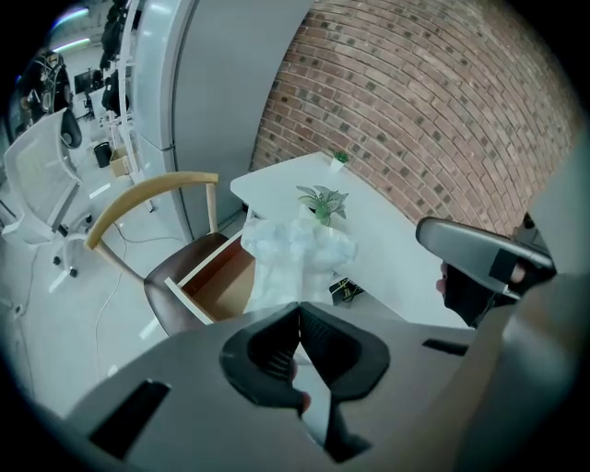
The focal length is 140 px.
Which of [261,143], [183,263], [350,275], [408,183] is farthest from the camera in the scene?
[261,143]

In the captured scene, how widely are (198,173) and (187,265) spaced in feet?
1.017

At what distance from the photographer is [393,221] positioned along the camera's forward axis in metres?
0.528

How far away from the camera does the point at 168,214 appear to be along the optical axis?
2.157 feet

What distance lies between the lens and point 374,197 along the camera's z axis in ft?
1.945

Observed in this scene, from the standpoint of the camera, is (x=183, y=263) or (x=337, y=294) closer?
(x=183, y=263)

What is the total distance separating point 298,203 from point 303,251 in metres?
0.227

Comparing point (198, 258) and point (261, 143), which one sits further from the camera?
point (261, 143)

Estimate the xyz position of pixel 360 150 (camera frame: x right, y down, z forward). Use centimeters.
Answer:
(32.3, -42.5, 59.8)

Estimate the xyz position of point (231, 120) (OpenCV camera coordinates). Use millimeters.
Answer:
(-297, -533, 500)

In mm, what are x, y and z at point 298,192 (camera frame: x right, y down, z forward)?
(5, -113, 352)

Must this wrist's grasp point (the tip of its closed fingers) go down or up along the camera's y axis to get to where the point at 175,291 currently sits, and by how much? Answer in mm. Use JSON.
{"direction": "down", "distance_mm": 53}

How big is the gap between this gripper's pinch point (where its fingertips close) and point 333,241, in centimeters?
5.4

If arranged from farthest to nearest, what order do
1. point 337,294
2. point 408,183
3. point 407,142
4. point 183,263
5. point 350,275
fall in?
point 337,294
point 408,183
point 407,142
point 183,263
point 350,275

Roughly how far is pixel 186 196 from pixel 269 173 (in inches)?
21.06

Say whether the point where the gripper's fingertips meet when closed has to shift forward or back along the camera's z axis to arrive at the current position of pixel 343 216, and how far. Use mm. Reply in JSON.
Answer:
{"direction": "forward", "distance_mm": 139}

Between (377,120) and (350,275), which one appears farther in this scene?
(377,120)

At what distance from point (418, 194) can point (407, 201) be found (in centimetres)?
6.7

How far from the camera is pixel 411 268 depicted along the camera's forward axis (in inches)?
15.62

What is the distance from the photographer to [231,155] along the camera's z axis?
669mm

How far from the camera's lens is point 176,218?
61.1 cm

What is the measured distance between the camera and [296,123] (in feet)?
2.138

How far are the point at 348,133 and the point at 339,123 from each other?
6.5cm

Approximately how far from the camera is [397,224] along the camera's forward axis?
539mm

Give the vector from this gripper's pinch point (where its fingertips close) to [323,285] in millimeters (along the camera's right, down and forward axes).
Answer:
(17, -8, 12)

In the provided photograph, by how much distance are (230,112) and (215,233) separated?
54.3cm

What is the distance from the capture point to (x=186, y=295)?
0.241m
